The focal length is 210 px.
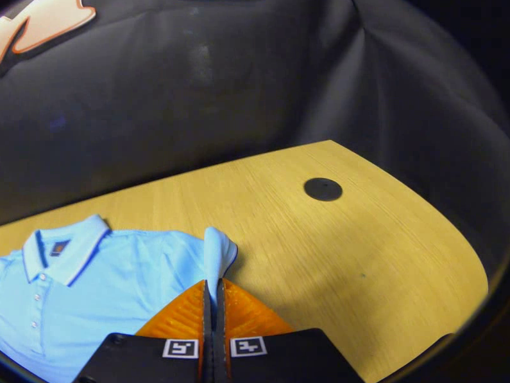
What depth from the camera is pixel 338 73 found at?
0.369 meters

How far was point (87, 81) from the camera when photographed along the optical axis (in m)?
0.171

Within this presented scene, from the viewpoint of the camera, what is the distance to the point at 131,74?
0.658 ft

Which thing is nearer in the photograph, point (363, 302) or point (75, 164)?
point (363, 302)

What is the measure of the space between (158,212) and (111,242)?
0.082m

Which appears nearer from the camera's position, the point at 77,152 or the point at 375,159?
the point at 77,152

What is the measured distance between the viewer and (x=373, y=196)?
0.893 feet

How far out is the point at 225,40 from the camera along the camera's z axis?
0.229 m

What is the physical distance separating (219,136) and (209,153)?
0.038 metres

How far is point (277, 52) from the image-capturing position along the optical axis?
27.7 cm

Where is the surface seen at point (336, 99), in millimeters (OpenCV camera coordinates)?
(201, -238, 409)

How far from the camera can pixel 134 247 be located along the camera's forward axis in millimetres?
194

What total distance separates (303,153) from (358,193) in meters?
0.144

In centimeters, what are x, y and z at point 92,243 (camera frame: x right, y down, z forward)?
(-19.6, 7.6, 18.8)

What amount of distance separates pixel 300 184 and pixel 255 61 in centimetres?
23.6

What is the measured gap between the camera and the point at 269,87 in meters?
0.317

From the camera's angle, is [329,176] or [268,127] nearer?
[329,176]
